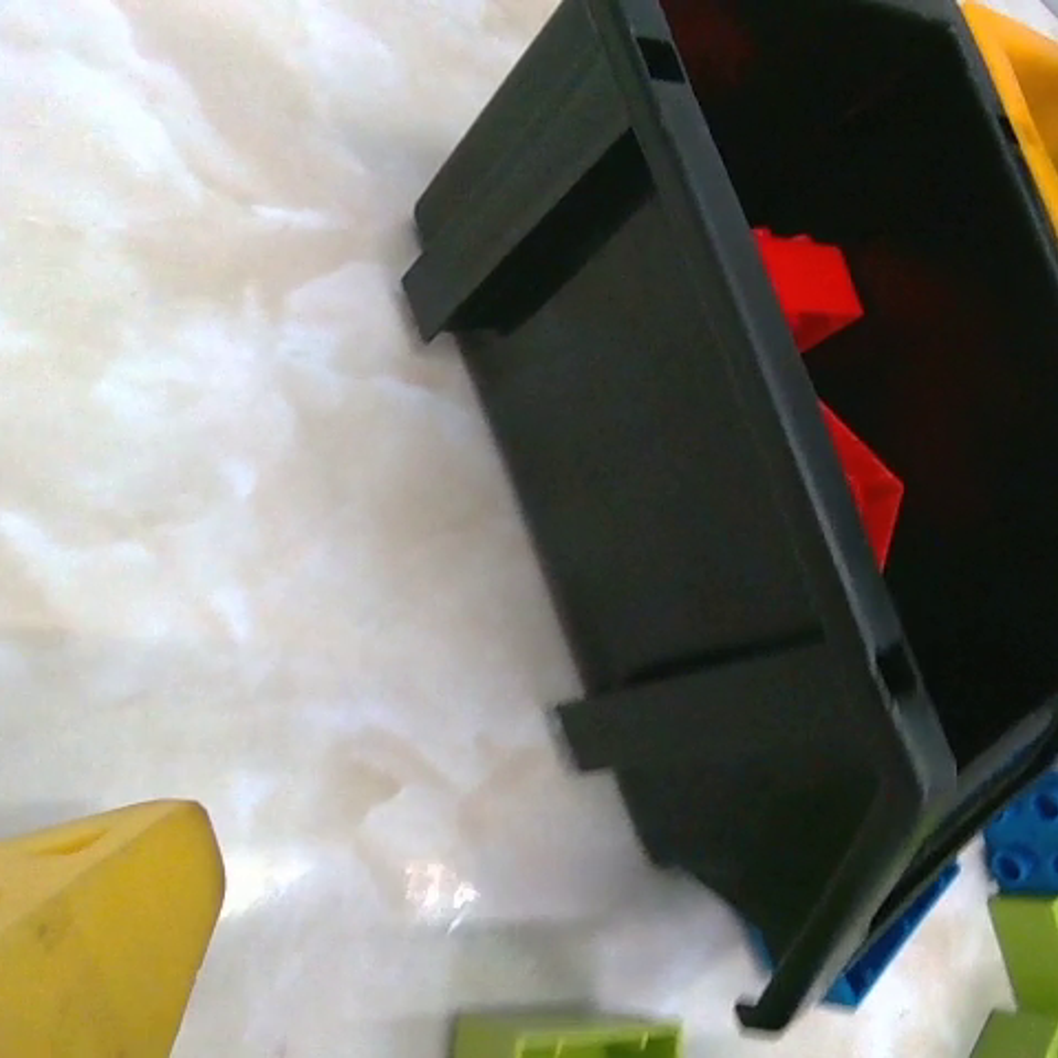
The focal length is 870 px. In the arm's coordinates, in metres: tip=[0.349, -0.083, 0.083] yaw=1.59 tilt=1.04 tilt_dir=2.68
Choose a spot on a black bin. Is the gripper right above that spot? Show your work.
Black bin: at (812, 717)
Where the gripper would land: (388, 873)
Offset right in the picture ≈ 0.031 m
Offset up in the picture ≈ 0.020 m
Picture right, in the arm's axes = (cos(yaw), sin(yaw)) = (cos(1.59), sin(1.59)) = (-0.019, 1.000)
Picture up, in the arm's axes = (-sin(yaw), cos(yaw)) = (-1.000, -0.019)
Move = offset right × picture right + offset up × picture up = 0.031 × (-0.019, 1.000) + 0.020 × (-1.000, -0.019) = (-0.021, 0.031) m
Target = tip + move = (0.349, -0.083) + (-0.021, 0.031) = (0.328, -0.052) m
Distance to move = √((-0.021)² + 0.031²) = 0.037 m
Lined up (within 0.02 m)? 0.037 ≥ 0.02, so no
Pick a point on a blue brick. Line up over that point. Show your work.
Blue brick: at (1037, 838)
Where the gripper would land: (388, 873)
Offset right in the picture ≈ 0.173 m
Offset up in the picture ≈ 0.014 m
Picture right, in the arm's axes = (cos(yaw), sin(yaw)) = (cos(1.59), sin(1.59)) = (-0.019, 1.000)
Picture up, in the arm's axes = (-sin(yaw), cos(yaw)) = (-1.000, -0.019)
Move = offset right × picture right + offset up × picture up = 0.173 × (-0.019, 1.000) + 0.014 × (-1.000, -0.019) = (-0.017, 0.173) m
Target = tip + move = (0.349, -0.083) + (-0.017, 0.173) = (0.332, 0.090) m
Distance to move = √((-0.017)² + 0.173²) = 0.174 m
Lined up already (within 0.02 m)? 0.174 ≥ 0.02, so no
